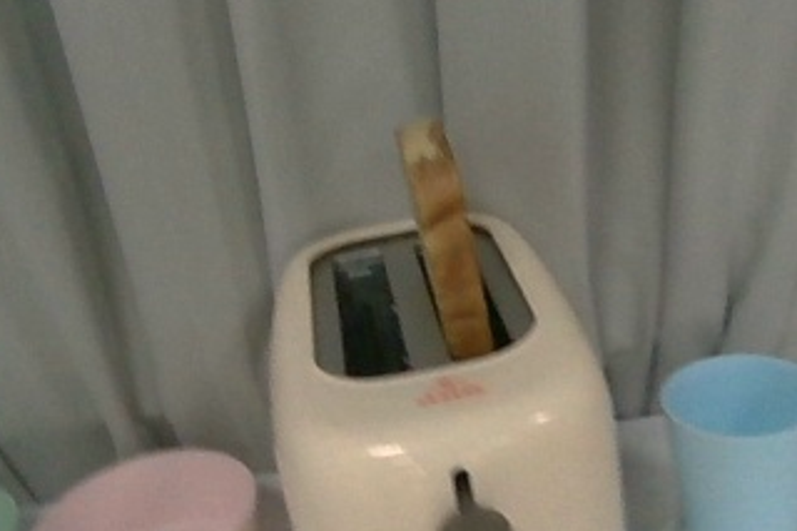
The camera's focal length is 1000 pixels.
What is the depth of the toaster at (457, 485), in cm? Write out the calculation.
Physical size: about 12.3 cm
Opposite edges: (290, 519), (615, 454)
Size in the image = sqrt((615 - 290)^2 + (519 - 454)^2) = 331 px
Depth = focal length * physical size / size in the image = 1000 * 12.3 / 331 = 37.2 cm
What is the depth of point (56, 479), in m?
0.603
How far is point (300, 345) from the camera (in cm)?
40.7
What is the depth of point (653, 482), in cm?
55.2
